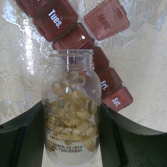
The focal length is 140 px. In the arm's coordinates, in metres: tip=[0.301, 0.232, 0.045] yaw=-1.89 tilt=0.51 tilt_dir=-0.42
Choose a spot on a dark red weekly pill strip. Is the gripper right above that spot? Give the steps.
Dark red weekly pill strip: pixel (55, 17)
Going straight down, the gripper lands at: (72, 102)
Gap right in the picture ≈ -0.015 m
Gap up in the picture ≈ 0.084 m
Picture right, in the arm's axes = (cos(yaw), sin(yaw)) = (cos(-1.89), sin(-1.89)) = (-0.314, -0.949)
Picture up, in the arm's axes = (-sin(yaw), cos(yaw)) = (0.949, -0.314)
Move = gap right × picture right + gap up × picture up = -0.015 × (-0.314, -0.949) + 0.084 × (0.949, -0.314) = (0.084, -0.012) m
Target = tip + move = (0.301, 0.232) + (0.084, -0.012) = (0.385, 0.220) m
Distance to move = √(0.084² + (-0.012)²) = 0.085 m
Lined up (within 0.02 m)? 0.085 ≥ 0.02, so no
